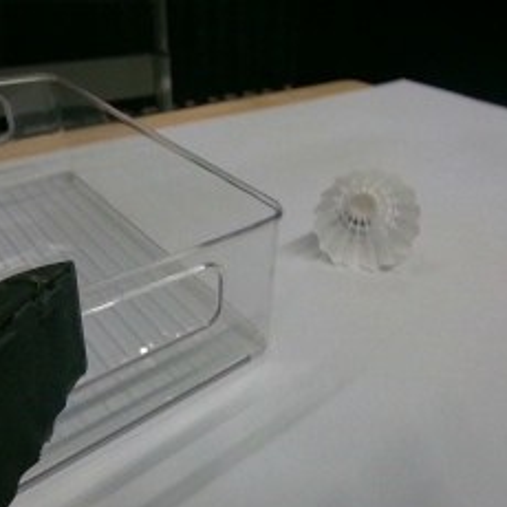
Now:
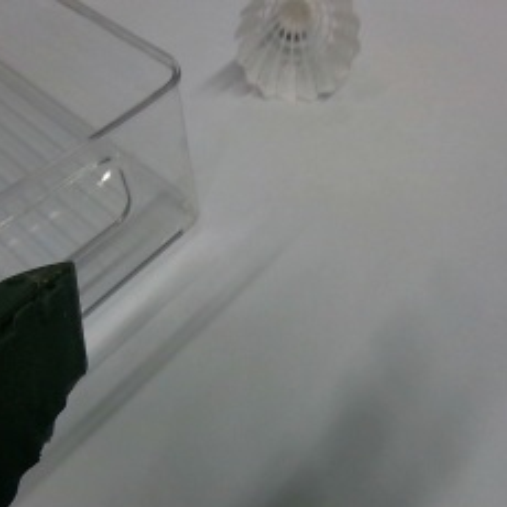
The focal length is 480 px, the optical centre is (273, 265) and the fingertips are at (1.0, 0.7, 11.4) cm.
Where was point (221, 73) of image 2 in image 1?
[297, 240]
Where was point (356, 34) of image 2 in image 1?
[416, 220]
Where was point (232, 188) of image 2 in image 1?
[299, 330]
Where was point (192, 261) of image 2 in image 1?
[255, 386]
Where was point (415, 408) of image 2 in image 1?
out of view
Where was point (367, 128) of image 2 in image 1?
[423, 298]
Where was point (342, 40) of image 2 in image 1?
[403, 225]
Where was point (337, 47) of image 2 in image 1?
[398, 230]
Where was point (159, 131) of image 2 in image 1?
[254, 256]
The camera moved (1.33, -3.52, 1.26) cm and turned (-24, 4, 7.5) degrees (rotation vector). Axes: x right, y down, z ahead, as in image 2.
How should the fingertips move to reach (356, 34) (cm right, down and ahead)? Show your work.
Match in image 1: (416, 220)
Lens distortion: small
Corrected for the turn = (416, 220) rotated by (24, -4, -7.5) degrees = (376, -21)
Shift in y = -21 - 34 = -55 px
Pixels from centre = -21 - 265 = -286 px
Depth = (focal length * move down - pixels from centre * move ahead) / shift = (480 * (-3.52) - (-286) * 1.26) / (-55) = (-1689.6 - (-360.36)) / (-55) = -1329.24 / (-55) = 24.2 cm
Right of the camera = (x - centre x) * depth / focal length = (356 - 273) * 24.2 / 480 = 4.2 cm
Down from the camera = (y - centre y) * depth / focal length = (34 - 265) * 24.2 / 480 = -11.6 cm
Offset = (right, down, depth) - fingertips = (4.2, -11.6, 24.2) - (1.0, 0.7, 11.4) = (3.2, -12.3, 12.8) cm
Is that point where the fingertips would close? no
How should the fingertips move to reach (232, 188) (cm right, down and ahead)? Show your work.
Match in image 1: (299, 330)
Lens distortion: small
Corrected for the turn = (299, 330) rotated by (24, -4, -7.5) degrees = (260, 123)
Shift in y = 123 - 188 = -65 px
Pixels from centre = 123 - 265 = -142 px
Depth = (focal length * move down - pixels from centre * move ahead) / shift = (480 * (-3.52) - (-142) * 1.26) / (-65) = (-1689.6 - (-178.92)) / (-65) = -1510.68 / (-65) = 23.2 cm
Right of the camera = (x - centre x) * depth / focal length = (232 - 273) * 23.2 / 480 = -2.0 cm
Down from the camera = (y - centre y) * depth / focal length = (188 - 265) * 23.2 / 480 = -3.7 cm
Offset = (right, down, depth) - fingertips = (-2.0, -3.7, 23.2) - (1.0, 0.7, 11.4) = (-3.0, -4.4, 11.8) cm
Is that point where the fingertips would close? no
